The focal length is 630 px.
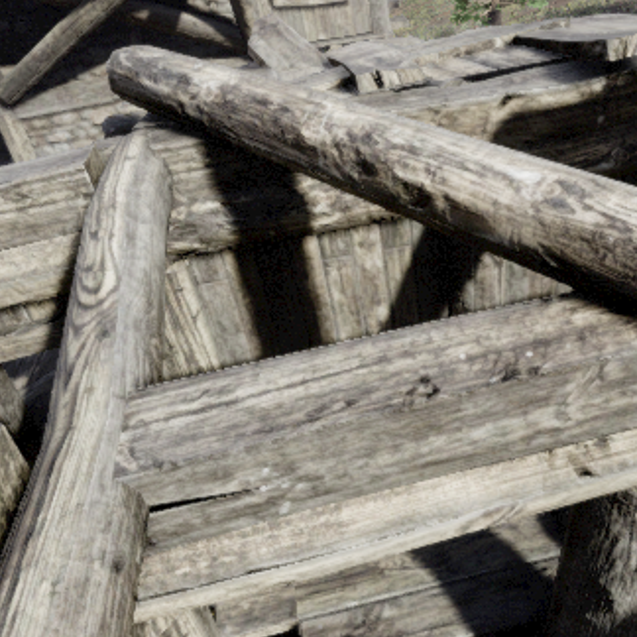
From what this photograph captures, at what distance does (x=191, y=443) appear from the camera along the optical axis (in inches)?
81.4

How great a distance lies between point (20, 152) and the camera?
12.2 m

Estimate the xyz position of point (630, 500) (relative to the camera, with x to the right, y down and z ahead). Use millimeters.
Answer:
(1348, 782, 2655)

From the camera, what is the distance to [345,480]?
2.20m

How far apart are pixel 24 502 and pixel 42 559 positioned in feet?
1.02

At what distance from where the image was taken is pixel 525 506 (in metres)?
2.35

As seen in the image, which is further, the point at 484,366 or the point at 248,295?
the point at 248,295

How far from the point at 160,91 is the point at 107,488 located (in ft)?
9.30

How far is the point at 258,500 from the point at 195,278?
8.83 ft

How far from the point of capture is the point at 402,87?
4.64 metres

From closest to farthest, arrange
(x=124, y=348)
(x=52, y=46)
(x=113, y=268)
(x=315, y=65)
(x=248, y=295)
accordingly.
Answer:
(x=124, y=348), (x=113, y=268), (x=248, y=295), (x=315, y=65), (x=52, y=46)

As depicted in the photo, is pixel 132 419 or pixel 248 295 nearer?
pixel 132 419

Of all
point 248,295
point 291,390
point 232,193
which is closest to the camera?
point 291,390

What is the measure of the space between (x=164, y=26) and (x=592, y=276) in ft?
33.4

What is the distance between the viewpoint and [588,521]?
117 inches

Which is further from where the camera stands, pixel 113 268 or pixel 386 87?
pixel 386 87

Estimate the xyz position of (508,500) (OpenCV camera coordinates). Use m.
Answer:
(0.71, 0.67, 2.31)

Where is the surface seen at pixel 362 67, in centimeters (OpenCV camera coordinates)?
(33, -180, 444)

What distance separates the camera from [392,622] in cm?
450

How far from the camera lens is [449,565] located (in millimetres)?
4744

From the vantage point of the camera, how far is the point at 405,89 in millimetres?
4625

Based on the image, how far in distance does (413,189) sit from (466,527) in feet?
4.56

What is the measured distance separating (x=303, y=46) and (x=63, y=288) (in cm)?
356
